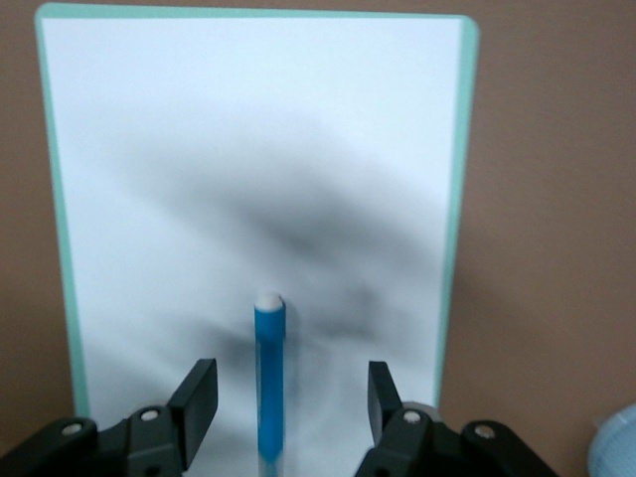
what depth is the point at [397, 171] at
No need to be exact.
8 in

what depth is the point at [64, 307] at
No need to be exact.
9 in

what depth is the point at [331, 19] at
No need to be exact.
7 in

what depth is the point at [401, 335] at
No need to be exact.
9 in

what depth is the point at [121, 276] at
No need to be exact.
9 in

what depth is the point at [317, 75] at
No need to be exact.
8 in

